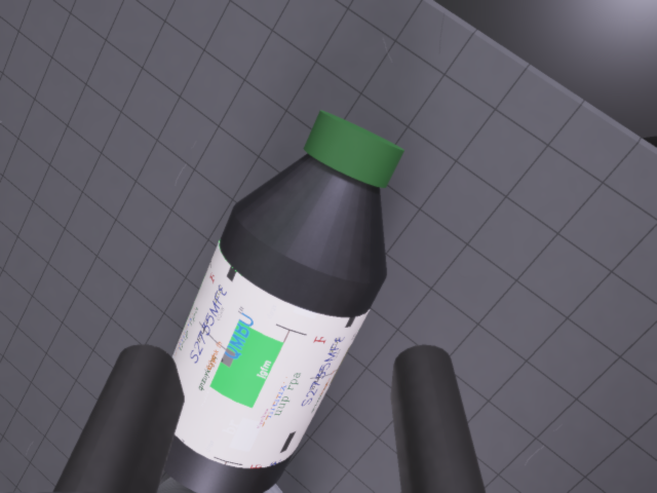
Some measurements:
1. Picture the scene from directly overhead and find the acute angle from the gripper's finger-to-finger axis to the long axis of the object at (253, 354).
64 deg
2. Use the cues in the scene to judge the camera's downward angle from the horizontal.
70 deg
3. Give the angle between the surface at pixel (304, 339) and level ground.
37 deg
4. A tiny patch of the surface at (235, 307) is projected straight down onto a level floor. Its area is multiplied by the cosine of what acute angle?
12 deg
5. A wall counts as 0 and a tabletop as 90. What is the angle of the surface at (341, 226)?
47 deg
